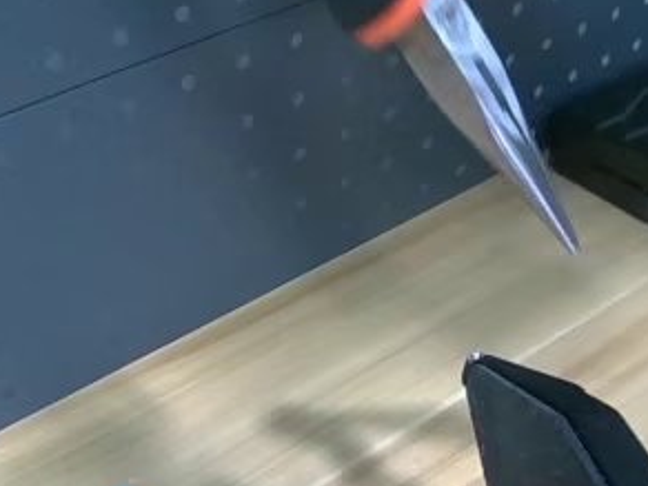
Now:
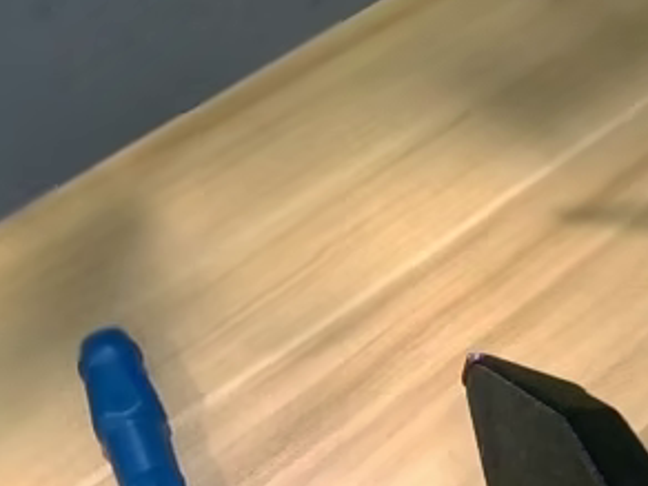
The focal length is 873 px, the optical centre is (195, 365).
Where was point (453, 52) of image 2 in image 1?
[412, 288]
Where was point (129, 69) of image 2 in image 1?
[149, 293]
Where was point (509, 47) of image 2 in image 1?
[457, 285]
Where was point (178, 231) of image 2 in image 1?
[184, 421]
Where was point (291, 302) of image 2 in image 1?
[276, 478]
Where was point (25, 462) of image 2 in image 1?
out of view
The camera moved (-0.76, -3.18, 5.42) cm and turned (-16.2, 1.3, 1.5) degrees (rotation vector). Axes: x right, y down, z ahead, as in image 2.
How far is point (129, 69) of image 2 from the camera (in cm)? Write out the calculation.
Same point in image 1: (149, 293)
Lens distortion: small
With the camera's turn undone = (149, 293) rotated by (16.2, -1.3, -1.5) degrees = (120, 33)
Shift in y = 33 - 69 = -36 px
Pixels from centre = 33 - 365 = -332 px
Depth = (focal length · move down - pixels from centre · move ahead) / shift = (873 · (-3.18) - (-332) · 5.42) / (-36) = (-2776.14 - (-1799.44)) / (-36) = -976.7 / (-36) = 27.1 cm
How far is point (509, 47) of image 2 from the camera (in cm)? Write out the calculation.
Same point in image 1: (457, 285)
Lens distortion: small
With the camera's turn undone = (457, 285) rotated by (16.2, -1.3, -1.5) degrees = (447, 16)
Shift in x = 447 - 509 = -62 px
Pixels from centre = 447 - 195 = 252 px
Depth = (focal length · move right - pixels from centre · move ahead) / shift = (873 · (-0.76) - 252 · 5.42) / (-62) = (-663.48 - 1365.84) / (-62) = -2029.32 / (-62) = 32.7 cm
